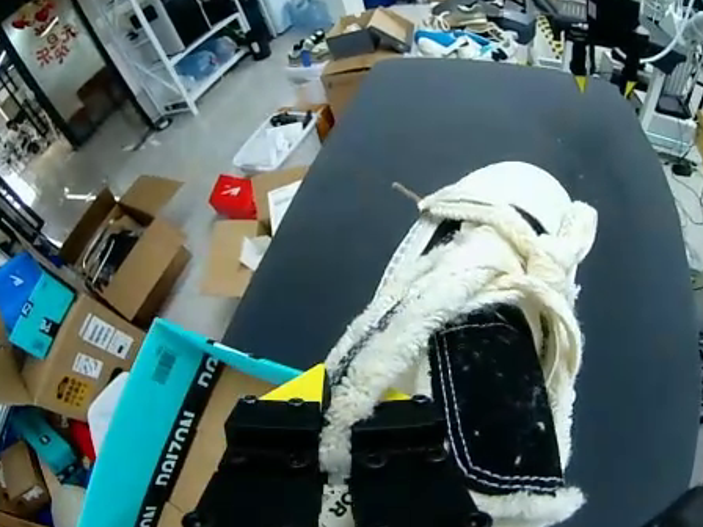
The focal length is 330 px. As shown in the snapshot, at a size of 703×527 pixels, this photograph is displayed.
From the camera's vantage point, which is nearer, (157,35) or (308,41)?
(308,41)

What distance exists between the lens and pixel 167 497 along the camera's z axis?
302 millimetres

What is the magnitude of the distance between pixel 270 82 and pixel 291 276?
2.577m

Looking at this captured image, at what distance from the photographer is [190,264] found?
61.75 inches

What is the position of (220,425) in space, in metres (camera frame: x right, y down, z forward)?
(-0.164, 0.209, 0.363)

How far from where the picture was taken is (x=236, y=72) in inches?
109.35

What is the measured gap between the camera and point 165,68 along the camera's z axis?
7.086ft

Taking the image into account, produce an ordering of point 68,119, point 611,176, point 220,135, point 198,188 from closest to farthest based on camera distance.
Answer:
1. point 611,176
2. point 198,188
3. point 220,135
4. point 68,119

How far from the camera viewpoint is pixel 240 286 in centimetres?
98.3

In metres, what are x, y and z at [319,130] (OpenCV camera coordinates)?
(-0.163, -0.687, 1.620)

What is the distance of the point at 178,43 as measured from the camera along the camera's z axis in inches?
80.23

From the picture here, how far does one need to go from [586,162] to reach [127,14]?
3.318 meters

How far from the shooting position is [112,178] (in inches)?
90.52

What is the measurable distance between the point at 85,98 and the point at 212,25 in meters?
1.671

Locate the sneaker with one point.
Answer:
[468, 334]

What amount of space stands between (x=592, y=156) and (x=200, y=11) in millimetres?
3197

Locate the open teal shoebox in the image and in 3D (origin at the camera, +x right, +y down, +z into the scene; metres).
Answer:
(154, 421), at (-0.219, 0.182, 0.296)

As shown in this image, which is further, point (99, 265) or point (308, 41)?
point (308, 41)

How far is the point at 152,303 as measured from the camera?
129.1 centimetres
